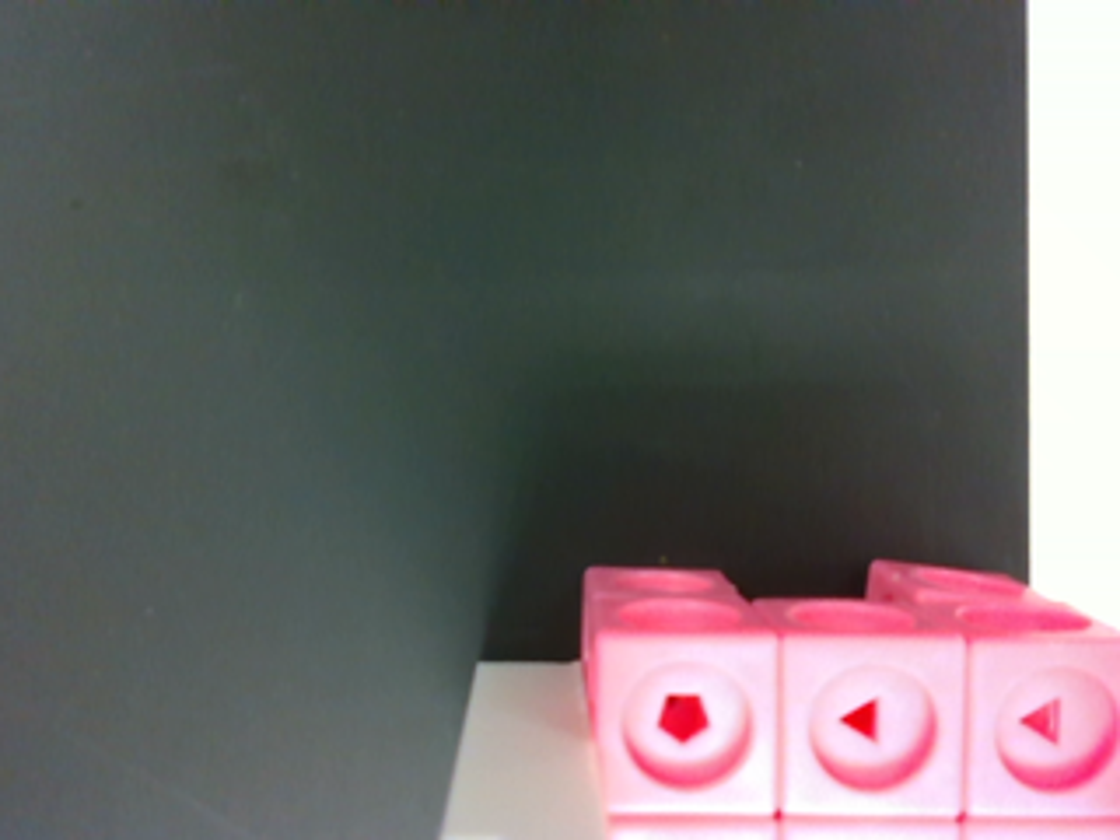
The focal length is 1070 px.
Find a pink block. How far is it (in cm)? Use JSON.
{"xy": [873, 677], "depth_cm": 11.4}
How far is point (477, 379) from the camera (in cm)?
15.1
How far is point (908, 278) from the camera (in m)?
0.15
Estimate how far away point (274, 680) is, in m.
0.15
